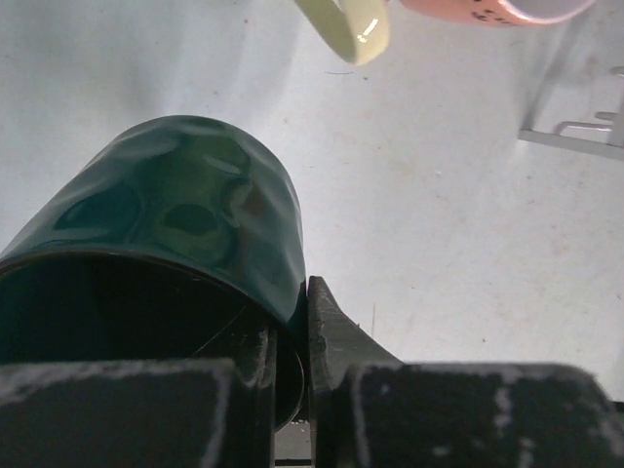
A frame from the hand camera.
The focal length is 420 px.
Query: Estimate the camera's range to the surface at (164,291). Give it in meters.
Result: 0.144 m
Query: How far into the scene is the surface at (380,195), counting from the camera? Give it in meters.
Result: 0.266 m
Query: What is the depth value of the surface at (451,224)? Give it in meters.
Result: 0.291 m
